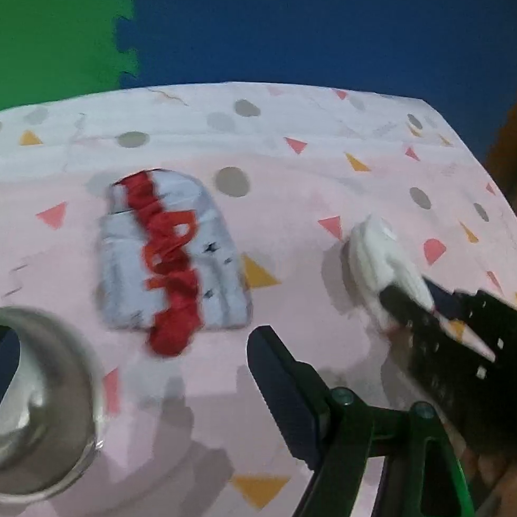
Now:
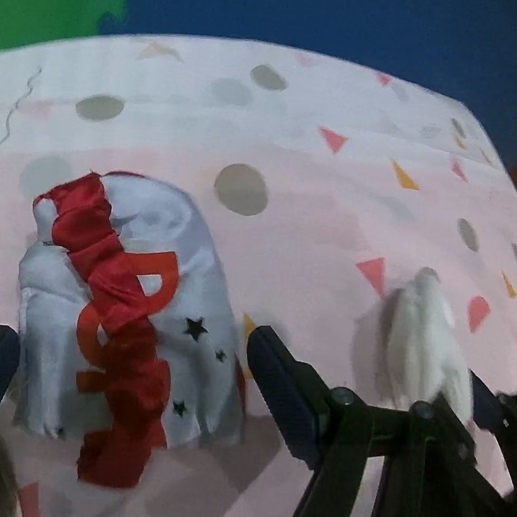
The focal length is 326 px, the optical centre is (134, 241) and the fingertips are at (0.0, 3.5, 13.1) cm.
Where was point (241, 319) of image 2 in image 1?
[240, 253]
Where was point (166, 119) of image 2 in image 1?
[178, 143]
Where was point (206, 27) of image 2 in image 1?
[199, 77]
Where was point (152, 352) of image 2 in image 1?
[188, 266]
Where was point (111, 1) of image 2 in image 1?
[127, 62]
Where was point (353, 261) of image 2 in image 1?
[317, 218]
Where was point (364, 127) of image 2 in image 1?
[322, 133]
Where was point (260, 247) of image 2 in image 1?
[248, 213]
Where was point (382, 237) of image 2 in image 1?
[339, 203]
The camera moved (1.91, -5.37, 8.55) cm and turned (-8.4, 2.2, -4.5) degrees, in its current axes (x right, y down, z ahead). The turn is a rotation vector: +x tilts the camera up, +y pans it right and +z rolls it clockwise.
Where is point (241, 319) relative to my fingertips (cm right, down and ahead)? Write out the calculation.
Same point in image 1: (240, 253)
Lens distortion: small
Corrected for the turn = (240, 253) rotated by (8.4, -2.2, 4.5) degrees = (227, 213)
Parallax in y = 213 - 319 = -106 px
Pixels from centre = 213 - 241 = -28 px
Depth = (focal length × move down - pixels from centre × move ahead) / parallax = (326 × (-5.37) - (-28) × 8.55) / (-106) = (-1750.62 - (-239.4)) / (-106) = -1511.22 / (-106) = 14.3 cm
Right of the camera ≈ 4.9 cm
Down from the camera ≈ 3.6 cm
Offset = (right, down, depth) - fingertips = (4.9, 3.6, 14.3) - (0.0, 3.5, 13.1) = (4.9, 0.1, 1.2) cm
Between the fingers? maybe
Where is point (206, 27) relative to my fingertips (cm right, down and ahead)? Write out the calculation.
Same point in image 1: (199, 77)
Lens distortion: too large to triangulate
Depth ≈ 24.9 cm
Right of the camera ≈ 6.7 cm
Down from the camera ≈ -19.8 cm
Offset = (right, down, depth) - fingertips = (6.7, -19.8, 24.9) - (0.0, 3.5, 13.1) = (6.7, -23.3, 11.8) cm
Between the fingers? no
